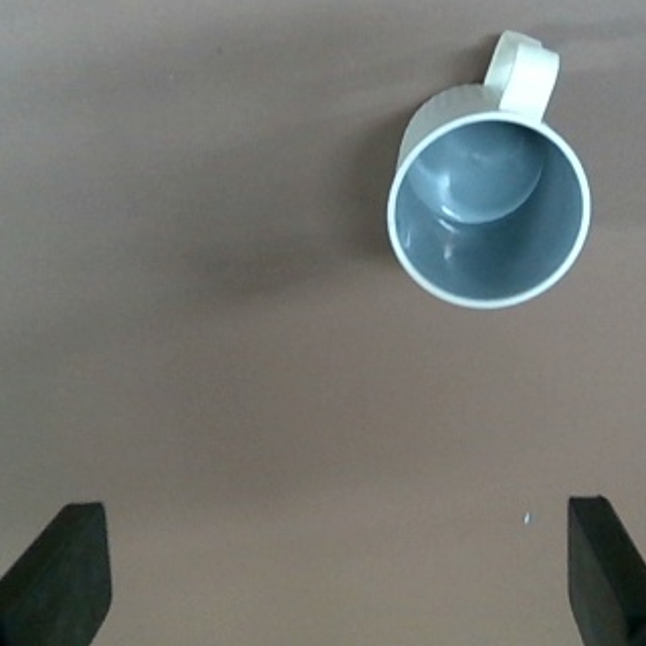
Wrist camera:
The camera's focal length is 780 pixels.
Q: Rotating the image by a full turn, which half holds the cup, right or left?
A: Right.
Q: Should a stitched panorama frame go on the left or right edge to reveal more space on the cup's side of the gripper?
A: Right.
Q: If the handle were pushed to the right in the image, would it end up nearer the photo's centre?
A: No.
